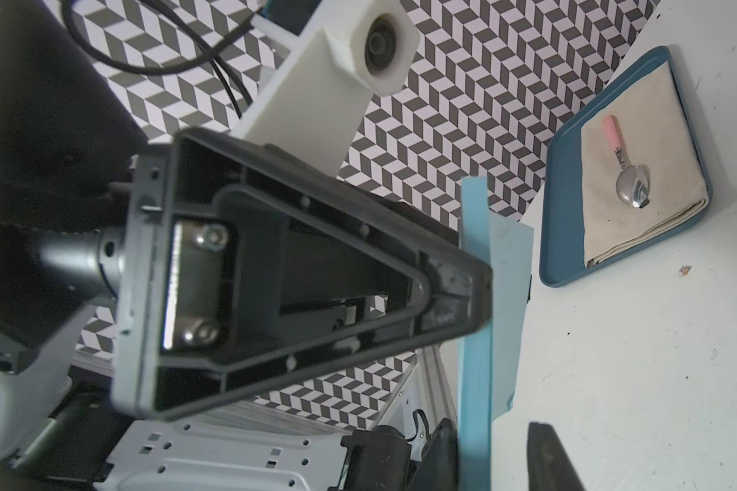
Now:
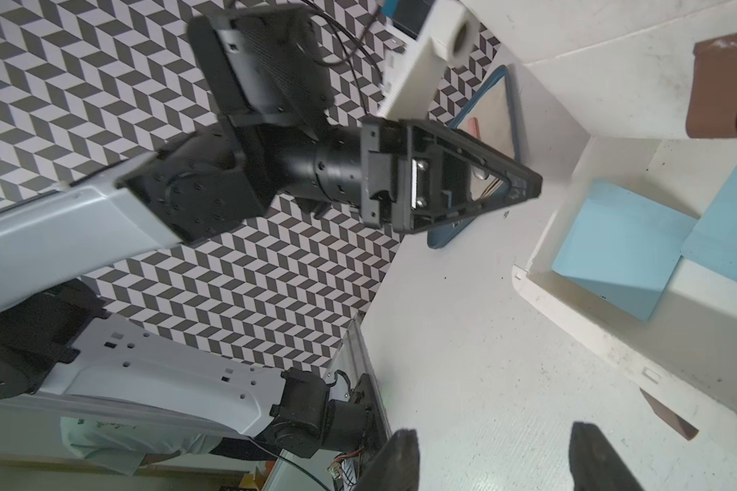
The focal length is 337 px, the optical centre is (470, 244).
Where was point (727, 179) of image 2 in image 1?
out of view
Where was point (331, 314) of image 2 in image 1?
hidden
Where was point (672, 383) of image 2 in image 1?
out of view
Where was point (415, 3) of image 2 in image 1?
moved
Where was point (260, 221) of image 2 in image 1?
hidden
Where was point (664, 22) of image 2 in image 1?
out of view
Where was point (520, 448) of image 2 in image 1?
out of view
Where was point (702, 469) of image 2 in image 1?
out of view
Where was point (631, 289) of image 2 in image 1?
out of view
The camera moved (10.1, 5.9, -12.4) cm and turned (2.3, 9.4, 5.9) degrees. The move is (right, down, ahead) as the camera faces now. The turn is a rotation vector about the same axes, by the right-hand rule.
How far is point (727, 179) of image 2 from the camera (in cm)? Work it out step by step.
In image 1: out of view, so can't triangulate
Depth ≈ 22.6 cm
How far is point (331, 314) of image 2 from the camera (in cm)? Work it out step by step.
In image 1: hidden, so can't triangulate
Depth ≈ 74.5 cm
